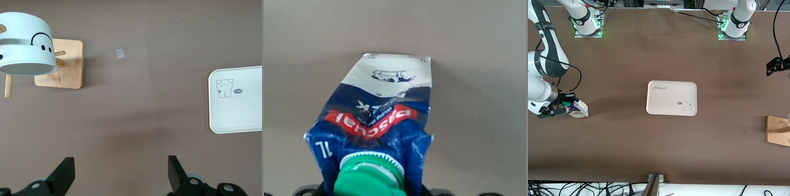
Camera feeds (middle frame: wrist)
Between the spot at pixel (392, 64) and the carton at (378, 133), the greater distance from the camera belongs to the spot at pixel (392, 64).
Measured in 3D, the distance from the carton at (378, 133) to the spot at pixel (392, 64) is 5.7 inches.
The straight-line distance between the spot at pixel (470, 77) and the spot at pixel (500, 17) is 3.0 inches.
